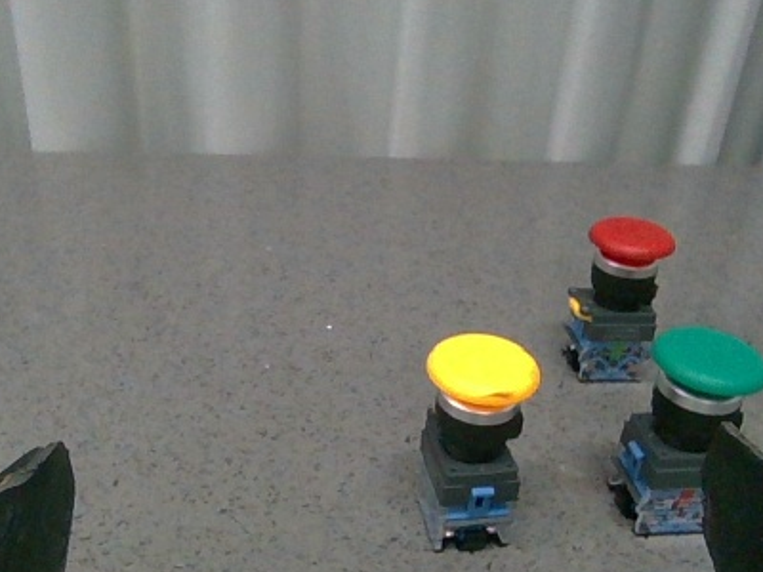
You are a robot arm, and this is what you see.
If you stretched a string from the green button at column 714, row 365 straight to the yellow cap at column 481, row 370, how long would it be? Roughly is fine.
3 in

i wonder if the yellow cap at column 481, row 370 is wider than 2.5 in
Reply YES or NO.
NO

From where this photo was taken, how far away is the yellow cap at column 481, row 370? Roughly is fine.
10 in

